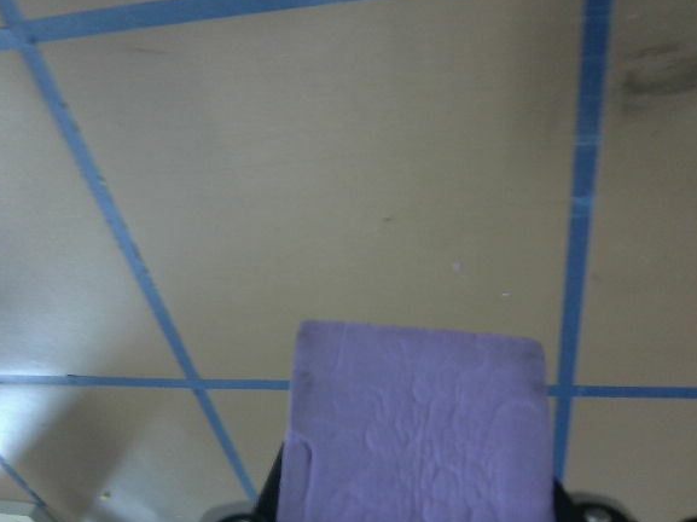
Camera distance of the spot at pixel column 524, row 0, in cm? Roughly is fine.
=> 21cm
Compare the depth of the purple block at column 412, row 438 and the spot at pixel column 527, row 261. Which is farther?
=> the spot at pixel column 527, row 261
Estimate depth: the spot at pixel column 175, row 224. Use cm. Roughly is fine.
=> 30cm
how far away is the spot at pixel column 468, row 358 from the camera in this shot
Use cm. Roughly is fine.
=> 12cm
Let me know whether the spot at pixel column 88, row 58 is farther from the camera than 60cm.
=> no
